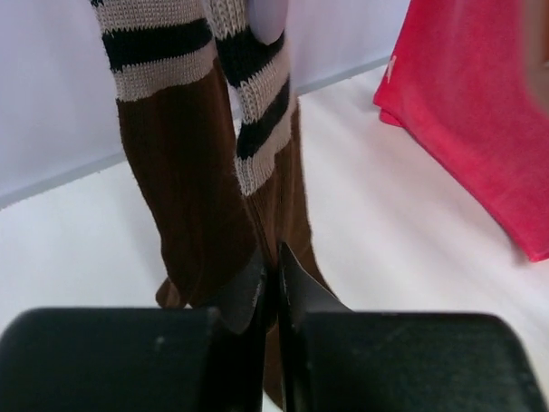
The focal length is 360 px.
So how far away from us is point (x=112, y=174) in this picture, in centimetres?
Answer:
37.8 cm
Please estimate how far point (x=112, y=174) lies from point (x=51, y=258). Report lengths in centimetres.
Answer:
10.6 cm
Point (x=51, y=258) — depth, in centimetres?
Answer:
31.2 cm
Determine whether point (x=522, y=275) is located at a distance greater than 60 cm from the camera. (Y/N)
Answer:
N
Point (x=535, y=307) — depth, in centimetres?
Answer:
29.9 cm
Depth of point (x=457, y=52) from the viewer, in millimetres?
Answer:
354 mm
